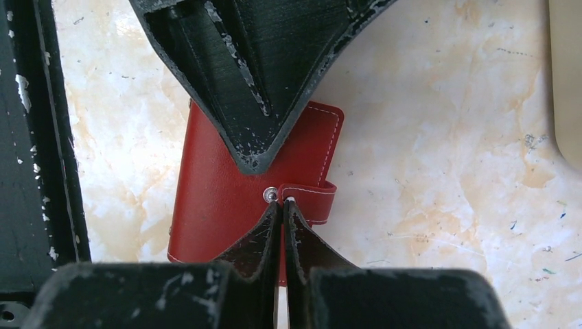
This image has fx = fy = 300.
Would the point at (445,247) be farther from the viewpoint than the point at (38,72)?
yes
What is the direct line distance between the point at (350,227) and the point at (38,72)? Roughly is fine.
Just about 19 centimeters.
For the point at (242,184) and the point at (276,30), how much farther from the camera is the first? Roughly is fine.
6 centimeters farther.
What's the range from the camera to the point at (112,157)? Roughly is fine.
16 centimeters or so.
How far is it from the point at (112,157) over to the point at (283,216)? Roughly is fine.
My estimate is 11 centimeters.
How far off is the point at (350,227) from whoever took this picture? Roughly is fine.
Around 19 centimeters.
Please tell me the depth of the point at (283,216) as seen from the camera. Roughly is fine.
12 centimeters, roughly.
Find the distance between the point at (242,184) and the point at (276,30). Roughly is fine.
8 centimeters
